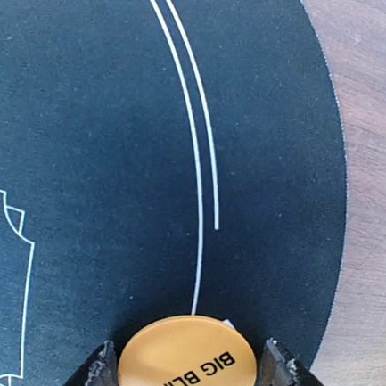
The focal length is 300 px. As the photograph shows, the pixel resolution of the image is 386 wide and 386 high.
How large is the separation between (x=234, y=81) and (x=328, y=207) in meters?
0.052

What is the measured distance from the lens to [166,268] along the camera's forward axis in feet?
0.304

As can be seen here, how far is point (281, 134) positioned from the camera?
3.68 inches

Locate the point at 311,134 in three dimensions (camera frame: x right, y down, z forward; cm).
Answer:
(3.9, -2.0, 9.4)

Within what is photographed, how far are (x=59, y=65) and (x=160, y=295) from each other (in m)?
0.082

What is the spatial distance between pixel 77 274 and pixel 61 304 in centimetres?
1.3

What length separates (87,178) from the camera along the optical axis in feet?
0.294

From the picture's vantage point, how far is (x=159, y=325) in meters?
0.089

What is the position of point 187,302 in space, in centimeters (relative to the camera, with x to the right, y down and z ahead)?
(-0.2, 3.5, 9.3)

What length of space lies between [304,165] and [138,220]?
56 mm

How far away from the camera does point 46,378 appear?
0.299 feet

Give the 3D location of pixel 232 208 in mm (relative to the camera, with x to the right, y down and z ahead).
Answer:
(12, 5, 93)

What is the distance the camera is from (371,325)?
0.336ft

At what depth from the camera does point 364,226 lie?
0.100 meters

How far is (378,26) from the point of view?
3.82 inches

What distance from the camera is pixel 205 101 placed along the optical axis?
9.1cm

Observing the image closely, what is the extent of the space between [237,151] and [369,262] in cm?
6.7
